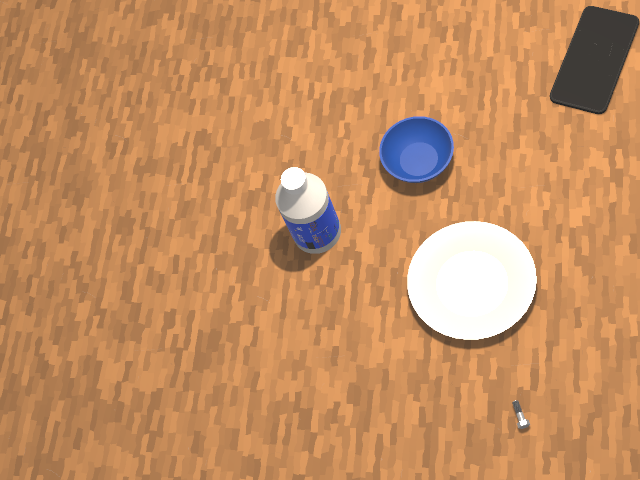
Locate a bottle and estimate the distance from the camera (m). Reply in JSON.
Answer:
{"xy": [308, 211], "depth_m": 1.383}

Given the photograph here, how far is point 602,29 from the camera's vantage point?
1528 millimetres

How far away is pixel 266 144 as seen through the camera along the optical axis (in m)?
1.56

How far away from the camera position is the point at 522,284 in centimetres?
139.3

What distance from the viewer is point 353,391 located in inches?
54.71

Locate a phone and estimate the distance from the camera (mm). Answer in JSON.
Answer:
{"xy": [594, 59], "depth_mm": 1511}

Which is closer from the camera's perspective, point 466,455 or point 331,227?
point 466,455

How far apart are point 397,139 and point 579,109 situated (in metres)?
0.24

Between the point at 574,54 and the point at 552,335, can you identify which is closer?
the point at 552,335

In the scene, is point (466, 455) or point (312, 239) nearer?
point (466, 455)

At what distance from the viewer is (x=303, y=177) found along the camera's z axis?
1.36 metres

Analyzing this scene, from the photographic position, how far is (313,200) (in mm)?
1380

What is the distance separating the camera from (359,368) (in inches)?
55.14

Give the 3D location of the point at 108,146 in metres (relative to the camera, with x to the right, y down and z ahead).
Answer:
(-0.296, -0.131, 1.612)

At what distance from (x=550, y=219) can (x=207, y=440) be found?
1.653 feet

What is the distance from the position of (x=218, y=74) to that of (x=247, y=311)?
1.209ft

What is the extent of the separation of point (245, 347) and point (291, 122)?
32.6 cm

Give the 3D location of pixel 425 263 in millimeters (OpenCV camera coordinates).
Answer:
(131, 29, 1429)

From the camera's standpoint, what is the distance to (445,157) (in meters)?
1.49
